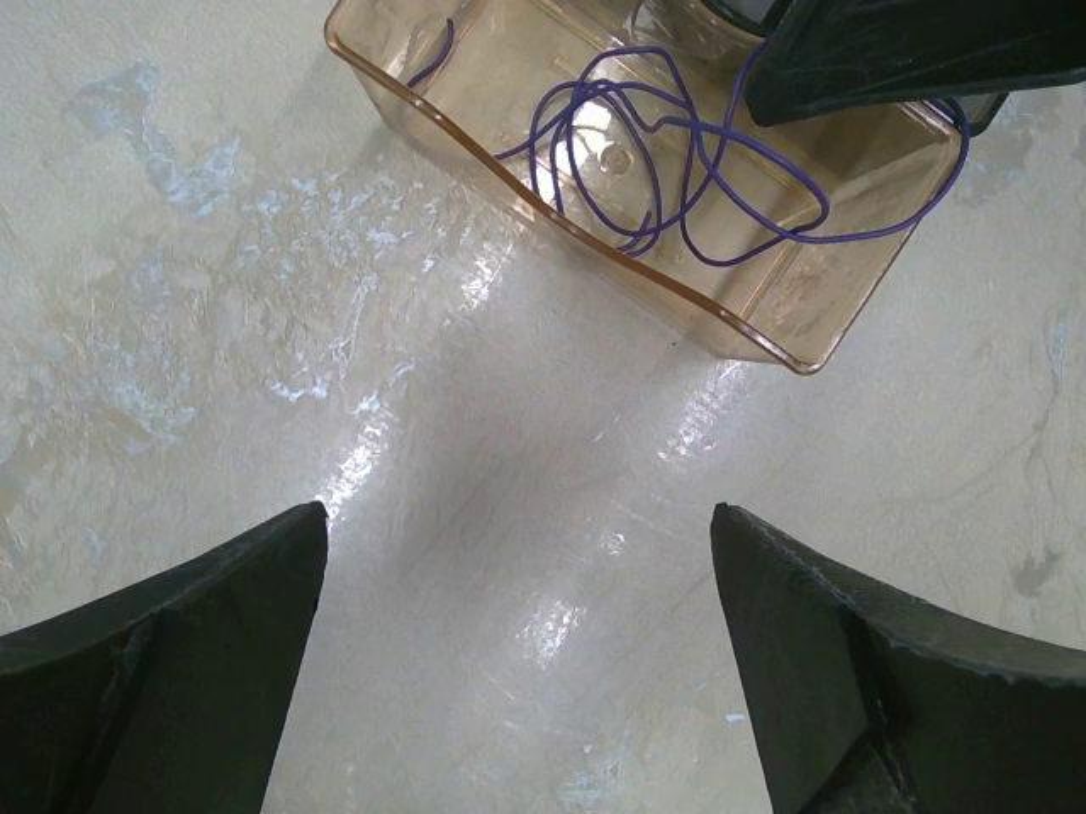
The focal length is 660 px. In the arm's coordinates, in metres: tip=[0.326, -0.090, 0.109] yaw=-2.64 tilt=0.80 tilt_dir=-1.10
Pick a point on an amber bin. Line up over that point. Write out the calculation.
Amber bin: pixel (783, 306)
Going straight down, the gripper lands at: (520, 467)
Offset right in the picture ≈ 0.097 m
Offset up in the picture ≈ 0.061 m
Picture right, in the arm's axes = (cos(yaw), sin(yaw)) = (cos(-2.64), sin(-2.64)) = (-0.877, -0.481)
Picture up, in the arm's axes = (-sin(yaw), cos(yaw)) = (0.481, -0.877)
Move = offset right × picture right + offset up × picture up = 0.097 × (-0.877, -0.481) + 0.061 × (0.481, -0.877) = (-0.056, -0.100) m
Goal = tip + move = (0.326, -0.090) + (-0.056, -0.100) = (0.270, -0.190) m
Length of the move = √((-0.056)² + (-0.100)²) = 0.115 m
Lined up already (within 0.02 m)? 0.115 ≥ 0.02, so no
